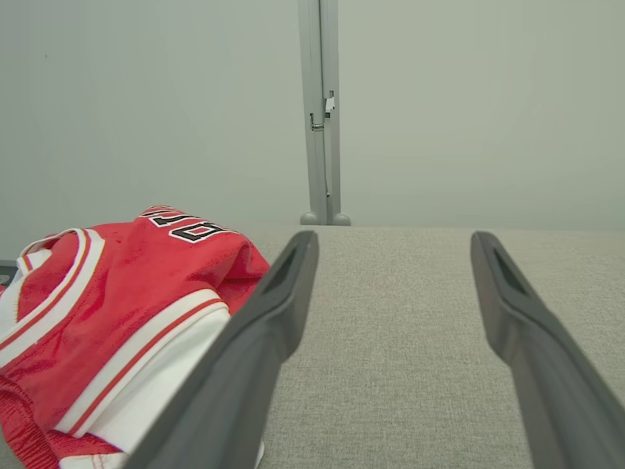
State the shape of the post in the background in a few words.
Long, straight and narrow.
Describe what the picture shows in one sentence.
A crumpled red garment with white trim lies on the left of a grey textured surface, with two grey gripper fingers in the foreground and a vertical post against pale panels behind.
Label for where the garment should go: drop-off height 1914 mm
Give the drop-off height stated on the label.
The drop-off height on the label is 1914 mm.
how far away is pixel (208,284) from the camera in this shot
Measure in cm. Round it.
Depth: 28 centimetres.
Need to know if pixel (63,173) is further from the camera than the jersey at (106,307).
yes
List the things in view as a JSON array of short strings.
["red and white garment", "grey table surface", "two grey gripper fingers", "grey vertical post", "pale wall or panels"]
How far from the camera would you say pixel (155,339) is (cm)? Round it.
Depth: 24 centimetres.
